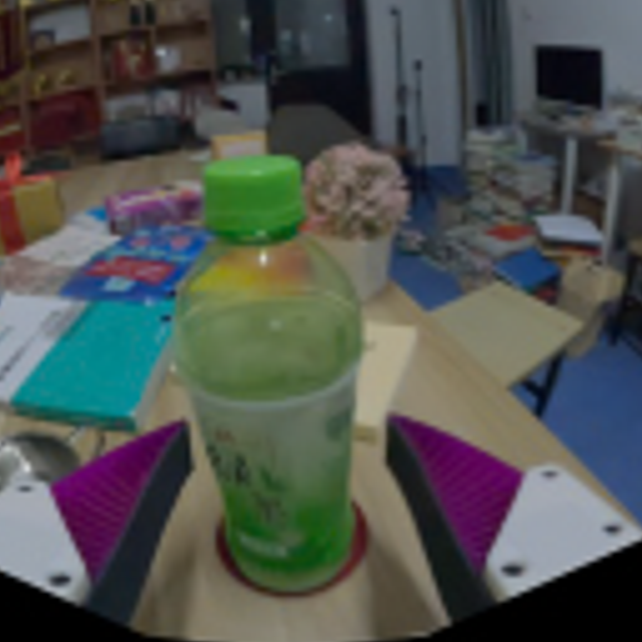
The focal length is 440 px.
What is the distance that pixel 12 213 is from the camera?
618 mm

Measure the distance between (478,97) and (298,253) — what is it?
12.496ft

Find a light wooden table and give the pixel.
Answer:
(478,343)

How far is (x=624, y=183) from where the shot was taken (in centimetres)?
168.3

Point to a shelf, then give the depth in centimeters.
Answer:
(102, 32), 215.1 centimeters

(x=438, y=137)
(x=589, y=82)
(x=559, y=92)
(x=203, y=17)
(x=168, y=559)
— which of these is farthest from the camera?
(x=438, y=137)

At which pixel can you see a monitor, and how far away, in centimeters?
(569, 77), 176.1 centimeters

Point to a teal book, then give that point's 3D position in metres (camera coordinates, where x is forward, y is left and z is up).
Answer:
[97, 358], at (0.365, 0.202, -0.040)

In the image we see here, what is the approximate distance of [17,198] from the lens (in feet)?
2.010

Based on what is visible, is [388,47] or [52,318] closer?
[52,318]

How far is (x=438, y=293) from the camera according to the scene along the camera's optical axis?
2.041m

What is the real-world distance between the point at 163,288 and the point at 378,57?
3.253 m

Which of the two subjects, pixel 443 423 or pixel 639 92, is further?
pixel 639 92

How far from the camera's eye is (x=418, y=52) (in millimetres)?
3017

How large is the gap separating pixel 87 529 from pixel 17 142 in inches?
129.78

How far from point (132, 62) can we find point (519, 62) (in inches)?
101.15

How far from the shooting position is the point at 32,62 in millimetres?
2139

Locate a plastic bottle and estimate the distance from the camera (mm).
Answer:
(273,398), 126 mm

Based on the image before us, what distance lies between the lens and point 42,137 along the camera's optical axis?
7.806ft

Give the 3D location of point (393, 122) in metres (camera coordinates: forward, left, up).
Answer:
(3.267, -0.615, 1.582)

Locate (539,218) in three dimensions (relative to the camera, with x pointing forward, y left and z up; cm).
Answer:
(178.7, -100.6, 43.1)

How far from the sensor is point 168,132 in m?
1.950
